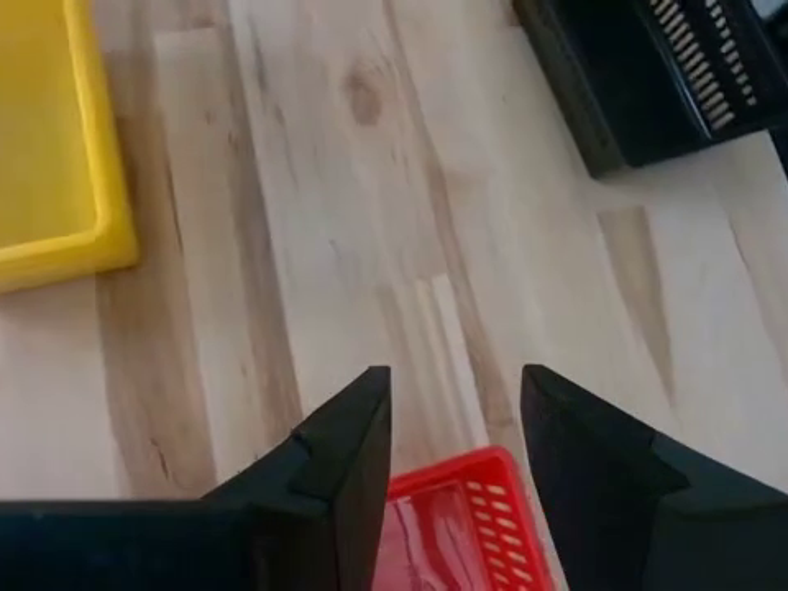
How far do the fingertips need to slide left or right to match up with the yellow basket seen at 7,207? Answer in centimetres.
21.4 centimetres to the left
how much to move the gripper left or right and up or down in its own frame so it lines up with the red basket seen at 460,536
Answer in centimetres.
1.2 centimetres to the right, 14.0 centimetres down
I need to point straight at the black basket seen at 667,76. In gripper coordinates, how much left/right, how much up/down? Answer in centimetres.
14.9 centimetres to the right, 7.5 centimetres up
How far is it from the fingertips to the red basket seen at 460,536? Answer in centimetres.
17.6 centimetres
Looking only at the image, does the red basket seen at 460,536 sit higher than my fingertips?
no
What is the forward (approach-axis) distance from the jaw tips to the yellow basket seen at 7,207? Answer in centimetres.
16.5 centimetres
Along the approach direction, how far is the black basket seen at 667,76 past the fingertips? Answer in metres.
0.267 metres
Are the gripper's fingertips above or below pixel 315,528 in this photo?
above
